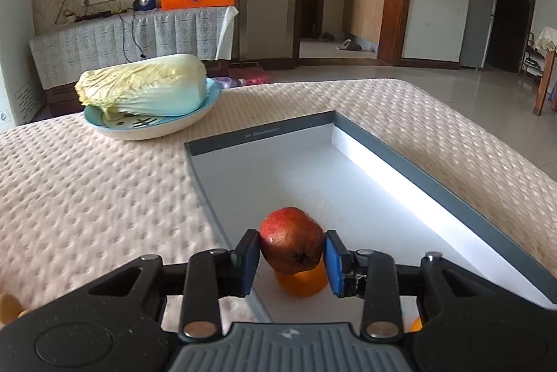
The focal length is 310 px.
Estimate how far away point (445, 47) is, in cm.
262.4
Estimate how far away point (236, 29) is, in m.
1.931
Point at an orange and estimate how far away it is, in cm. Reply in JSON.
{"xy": [309, 282], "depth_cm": 17.9}
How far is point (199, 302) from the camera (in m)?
0.071
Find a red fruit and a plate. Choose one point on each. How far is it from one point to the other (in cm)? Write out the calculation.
Red fruit: at (291, 239), depth ≈ 14.0 cm
Plate: at (139, 130), depth ≈ 32.5 cm
Difference across the image ≈ 19.0 cm
Depth difference = 32.5 − 14.0 = 18.5 cm
Straight-line distance = √(difference across the image² + depth difference²) = √(19.0² + 18.5²) = 26.5 cm
